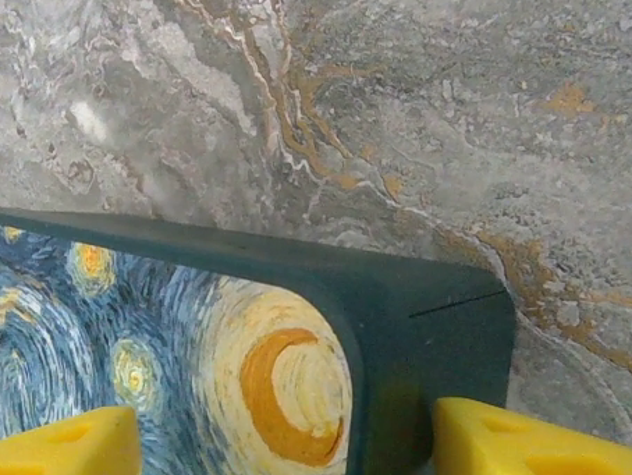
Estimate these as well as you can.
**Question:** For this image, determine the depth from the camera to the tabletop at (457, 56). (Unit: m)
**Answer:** 0.144

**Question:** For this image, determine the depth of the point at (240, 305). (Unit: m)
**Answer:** 0.086

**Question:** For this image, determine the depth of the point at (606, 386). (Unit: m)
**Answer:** 0.126

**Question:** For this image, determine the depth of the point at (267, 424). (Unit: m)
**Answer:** 0.083

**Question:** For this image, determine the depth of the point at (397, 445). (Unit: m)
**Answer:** 0.083

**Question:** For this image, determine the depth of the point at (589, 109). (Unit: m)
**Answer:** 0.127

